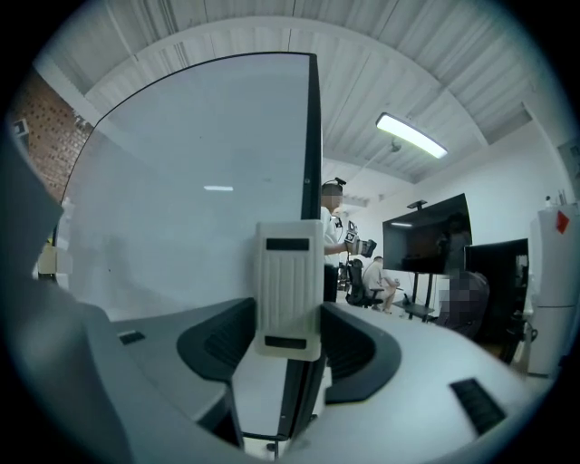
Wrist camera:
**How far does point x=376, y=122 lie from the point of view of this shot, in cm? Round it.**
About 111cm

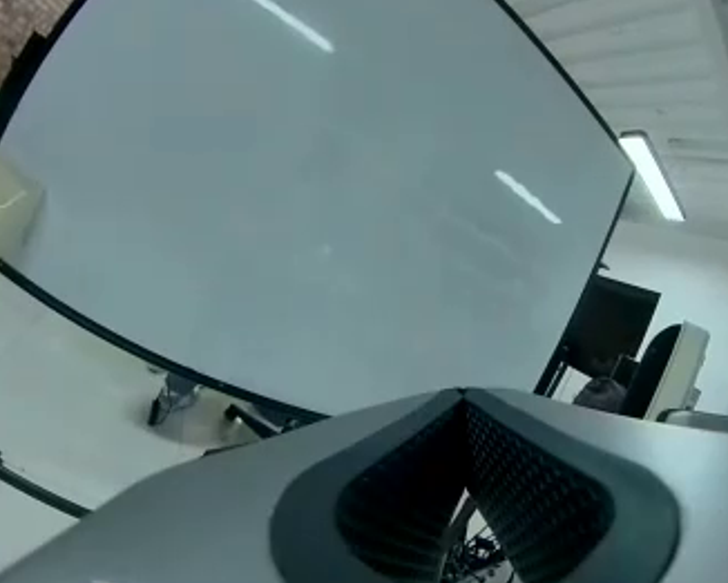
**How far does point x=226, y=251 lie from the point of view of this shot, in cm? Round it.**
About 52cm

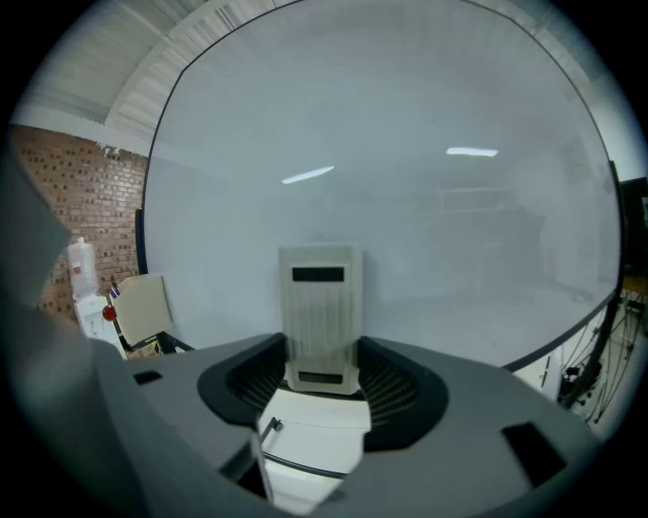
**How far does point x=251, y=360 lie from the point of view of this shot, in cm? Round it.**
About 6cm

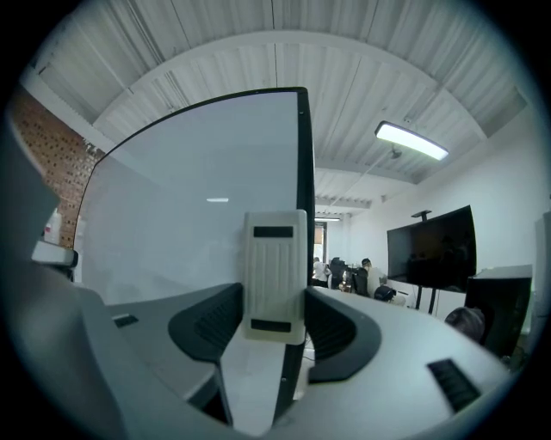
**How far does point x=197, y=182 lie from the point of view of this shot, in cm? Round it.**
About 15cm

